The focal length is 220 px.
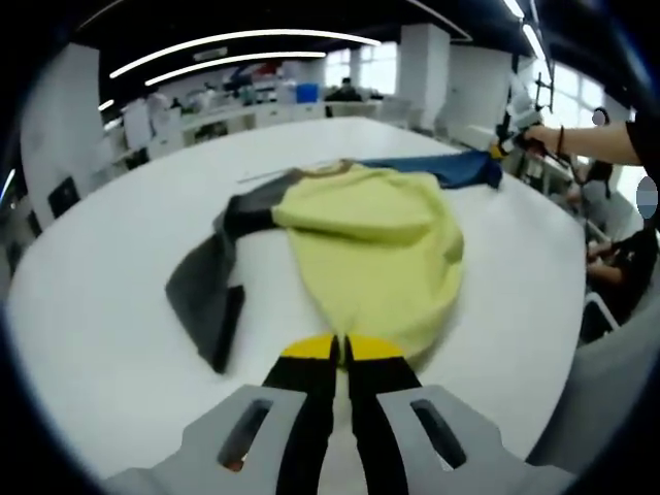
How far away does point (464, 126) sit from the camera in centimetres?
354.2

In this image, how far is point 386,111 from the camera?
2.115 metres

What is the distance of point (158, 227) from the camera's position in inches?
10.94

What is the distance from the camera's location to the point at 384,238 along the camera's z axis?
0.796 ft

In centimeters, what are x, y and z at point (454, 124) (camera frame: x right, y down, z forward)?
(246.7, -251.0, 369.6)

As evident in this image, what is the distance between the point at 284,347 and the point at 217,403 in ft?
0.246

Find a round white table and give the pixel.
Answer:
[94, 309]

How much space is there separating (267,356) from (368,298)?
3.79 inches

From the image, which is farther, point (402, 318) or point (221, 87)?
point (221, 87)

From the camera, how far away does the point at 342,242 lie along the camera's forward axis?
0.817ft

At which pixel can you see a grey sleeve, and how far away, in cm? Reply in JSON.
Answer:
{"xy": [206, 299], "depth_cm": 16.9}

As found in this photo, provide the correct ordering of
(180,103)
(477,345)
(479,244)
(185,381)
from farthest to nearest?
(180,103)
(479,244)
(477,345)
(185,381)

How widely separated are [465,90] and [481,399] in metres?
5.121

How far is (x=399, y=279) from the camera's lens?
193 millimetres

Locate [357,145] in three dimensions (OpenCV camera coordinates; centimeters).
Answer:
(5.4, -27.4, 58.1)

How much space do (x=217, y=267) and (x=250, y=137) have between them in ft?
2.318

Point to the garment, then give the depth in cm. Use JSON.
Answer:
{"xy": [366, 248], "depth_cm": 24.0}

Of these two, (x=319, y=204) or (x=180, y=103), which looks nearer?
(x=319, y=204)

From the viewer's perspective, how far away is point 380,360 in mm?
82

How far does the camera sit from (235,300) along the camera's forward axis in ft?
0.596
